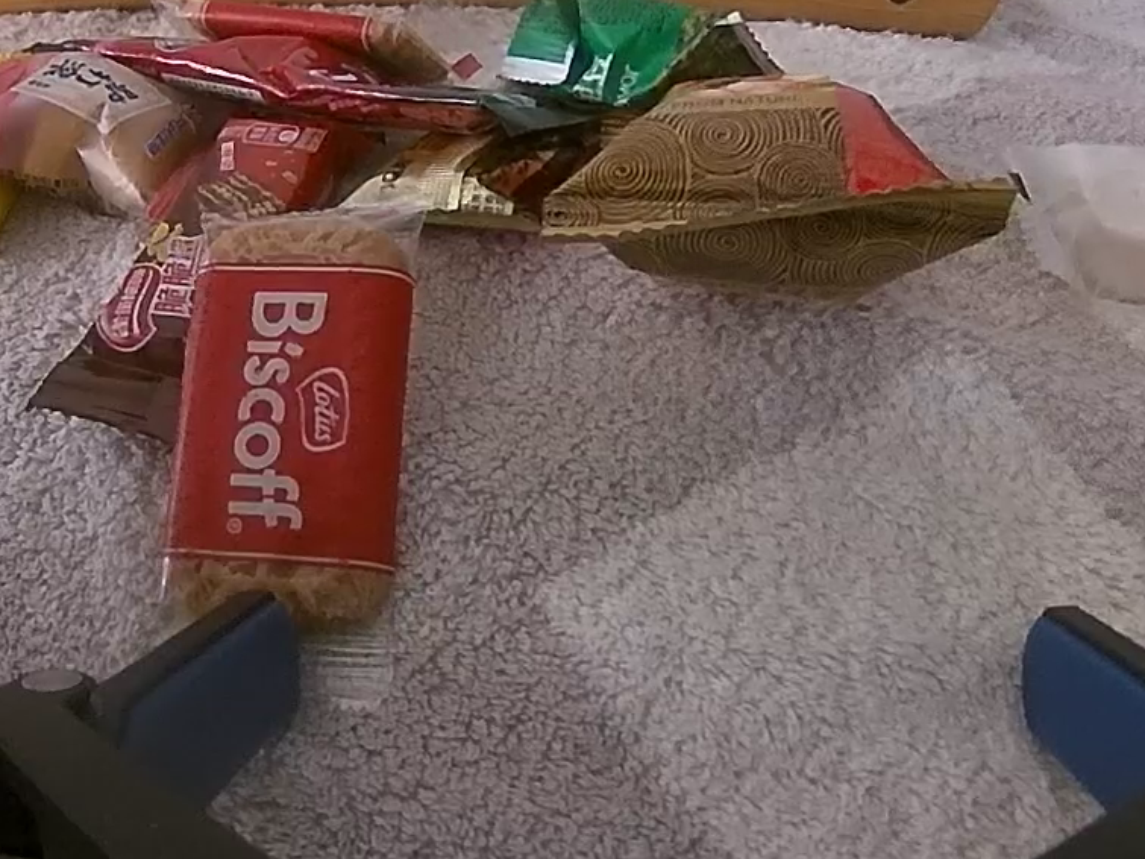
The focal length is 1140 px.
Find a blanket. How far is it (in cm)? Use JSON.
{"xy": [730, 559], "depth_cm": 16.4}
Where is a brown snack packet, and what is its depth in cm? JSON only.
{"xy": [781, 182], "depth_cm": 16.0}
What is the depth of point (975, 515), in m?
0.171
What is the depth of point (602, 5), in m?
0.233
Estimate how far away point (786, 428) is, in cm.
18.3
